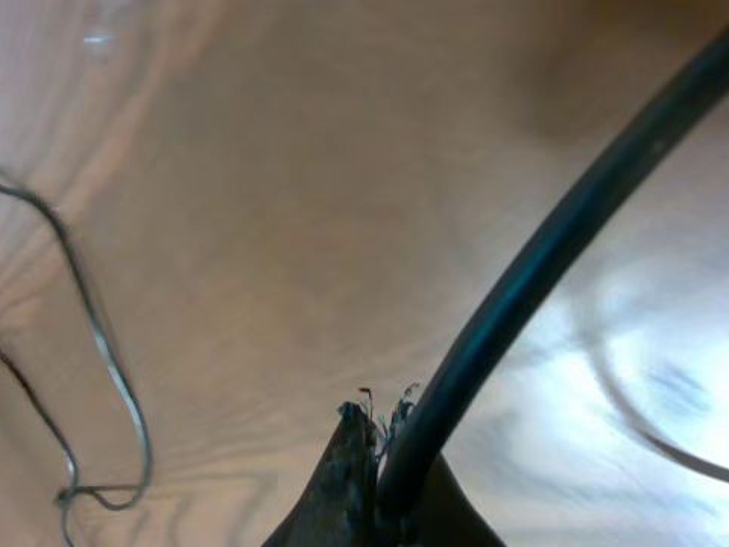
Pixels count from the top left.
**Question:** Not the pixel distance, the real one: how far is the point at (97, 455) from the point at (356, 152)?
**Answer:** 38.6 centimeters

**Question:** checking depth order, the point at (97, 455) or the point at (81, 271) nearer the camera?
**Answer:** The point at (81, 271)

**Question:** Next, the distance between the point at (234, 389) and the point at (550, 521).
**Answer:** 16.7 centimeters

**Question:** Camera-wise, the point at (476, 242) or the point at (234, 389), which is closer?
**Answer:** The point at (476, 242)

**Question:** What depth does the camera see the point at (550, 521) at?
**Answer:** 18.6 centimeters

